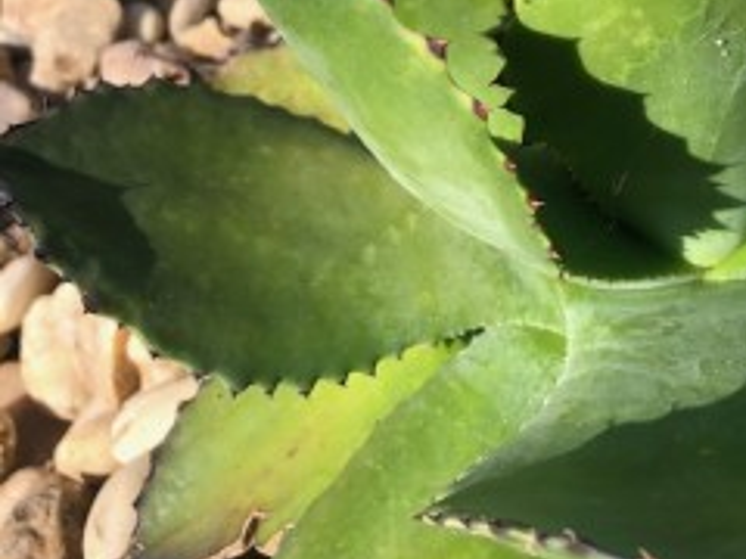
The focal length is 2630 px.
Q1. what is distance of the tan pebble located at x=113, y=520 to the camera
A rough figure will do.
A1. 69 centimetres

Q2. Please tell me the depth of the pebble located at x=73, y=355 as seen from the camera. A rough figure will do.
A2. 77 centimetres

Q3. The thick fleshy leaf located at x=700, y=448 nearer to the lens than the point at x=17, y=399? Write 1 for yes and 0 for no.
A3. 1

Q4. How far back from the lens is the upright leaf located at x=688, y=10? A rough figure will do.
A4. 55 centimetres

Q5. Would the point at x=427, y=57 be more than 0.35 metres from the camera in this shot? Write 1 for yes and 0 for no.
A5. 1

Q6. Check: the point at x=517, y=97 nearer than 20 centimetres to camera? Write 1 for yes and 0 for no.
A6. 0

